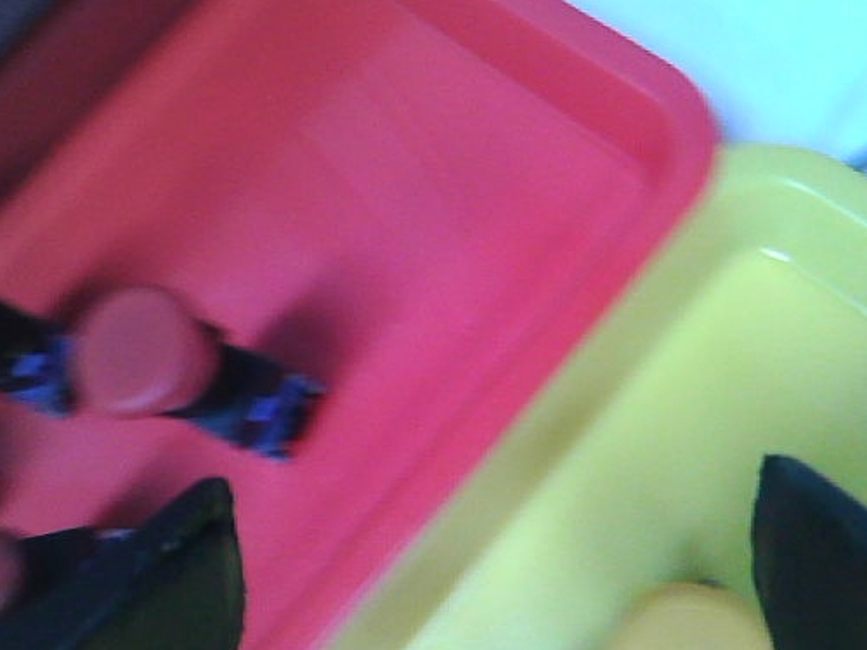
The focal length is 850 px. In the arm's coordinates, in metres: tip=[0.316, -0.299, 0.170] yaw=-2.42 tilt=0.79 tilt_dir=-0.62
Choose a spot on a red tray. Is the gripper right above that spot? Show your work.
Red tray: at (397, 165)
Going straight down, the gripper lands at: (627, 607)
Error right in the image ≈ -0.071 m
Error up in the image ≈ 0.158 m
Image right, in the arm's axes = (cos(yaw), sin(yaw)) = (cos(-2.42), sin(-2.42)) = (-0.751, -0.661)
Image up, in the arm's axes = (-sin(yaw), cos(yaw)) = (0.661, -0.751)
Move = error right * image right + error up * image up = -0.071 * (-0.751, -0.661) + 0.158 * (0.661, -0.751) = (0.158, -0.072) m
Target = tip + move = (0.316, -0.299) + (0.158, -0.072) = (0.474, -0.371) m
Length of the move = sqrt(0.158^2 + (-0.072)^2) = 0.174 m
Lined up (within 0.02 m)? 0.174 >= 0.02, so no
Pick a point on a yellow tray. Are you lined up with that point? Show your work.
Yellow tray: at (814, 321)
Going straight down, the gripper lands at: (627, 607)
Error right in the image ≈ 0.066 m
Error up in the image ≈ 0.082 m
Image right, in the arm's axes = (cos(yaw), sin(yaw)) = (cos(-2.42), sin(-2.42)) = (-0.751, -0.661)
Image up, in the arm's axes = (-sin(yaw), cos(yaw)) = (0.661, -0.751)
Move = error right * image right + error up * image up = 0.066 * (-0.751, -0.661) + 0.082 * (0.661, -0.751) = (0.005, -0.105) m
Target = tip + move = (0.316, -0.299) + (0.005, -0.105) = (0.321, -0.404) m
Length of the move = sqrt(0.005^2 + (-0.105)^2) = 0.105 m
Lined up (within 0.02 m)? 0.105 >= 0.02, so no
